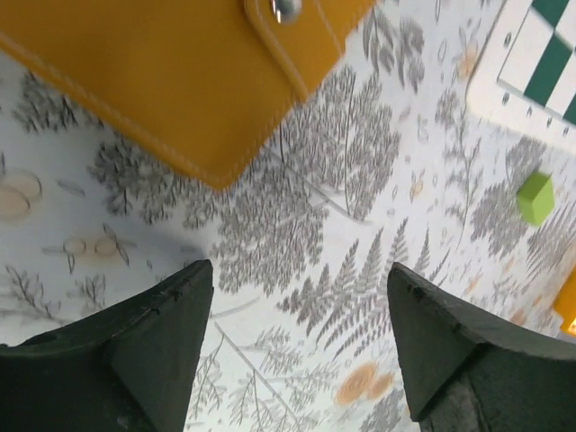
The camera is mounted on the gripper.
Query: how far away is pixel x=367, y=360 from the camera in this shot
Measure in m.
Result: 0.274
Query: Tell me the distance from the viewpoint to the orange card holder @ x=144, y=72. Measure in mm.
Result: 94
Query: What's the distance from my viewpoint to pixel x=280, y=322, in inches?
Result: 7.7
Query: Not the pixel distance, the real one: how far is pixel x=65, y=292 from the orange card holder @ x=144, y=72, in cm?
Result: 7.6
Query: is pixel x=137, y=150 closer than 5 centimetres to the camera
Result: no
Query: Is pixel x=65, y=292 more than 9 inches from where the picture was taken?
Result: no
